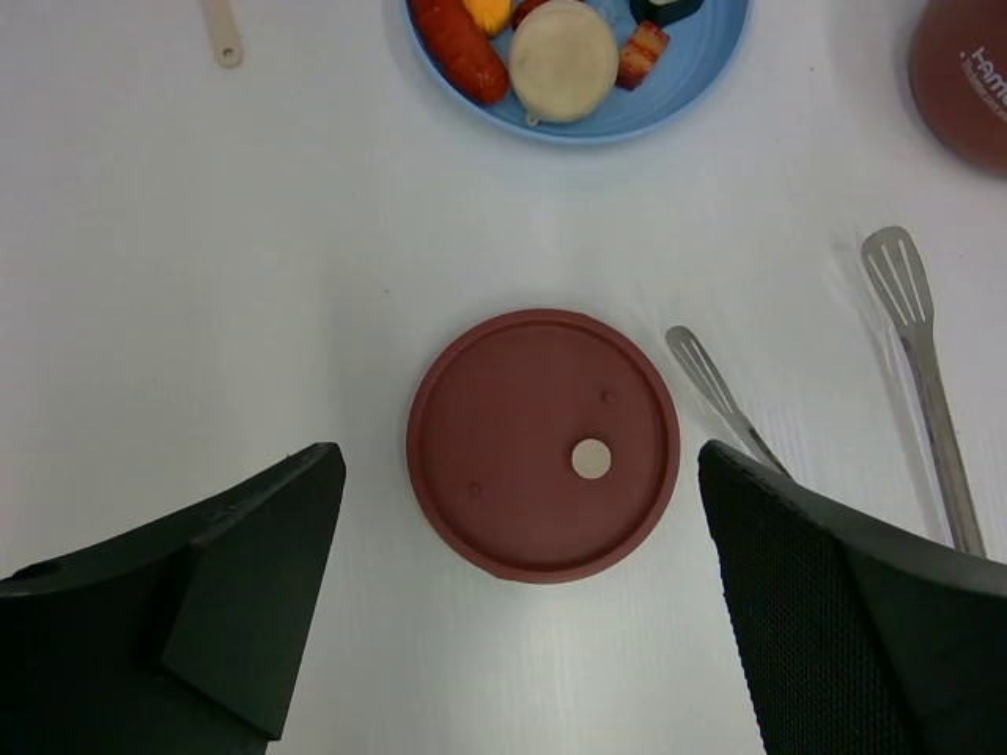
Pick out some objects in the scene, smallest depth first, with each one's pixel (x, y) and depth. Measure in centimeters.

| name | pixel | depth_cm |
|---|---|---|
| brown round lid | [959, 47] | 31.4 |
| cream round toy food | [564, 55] | 31.7 |
| beige round disc | [590, 460] | 32.6 |
| red toy sausage | [466, 57] | 33.0 |
| brown round lid | [543, 445] | 33.4 |
| toy bacon piece | [647, 43] | 34.2 |
| gray slotted spatula | [685, 346] | 34.4 |
| gray slotted spatula | [892, 263] | 35.1 |
| blue plate | [704, 44] | 35.9 |
| beige utensil handle | [225, 40] | 36.0 |

